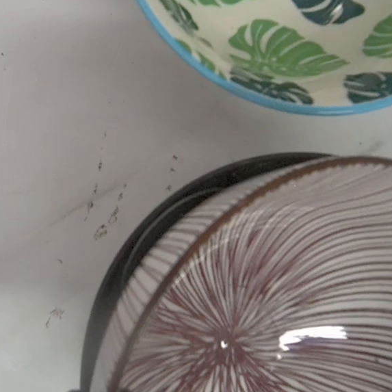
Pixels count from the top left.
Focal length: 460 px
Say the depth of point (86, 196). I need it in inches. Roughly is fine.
About 7 inches
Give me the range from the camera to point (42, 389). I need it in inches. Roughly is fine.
About 7 inches
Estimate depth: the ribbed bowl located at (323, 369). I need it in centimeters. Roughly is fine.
About 16 centimeters
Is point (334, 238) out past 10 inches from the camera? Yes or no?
No
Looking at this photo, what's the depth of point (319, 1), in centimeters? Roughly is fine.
About 18 centimeters
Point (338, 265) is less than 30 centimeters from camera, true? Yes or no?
Yes
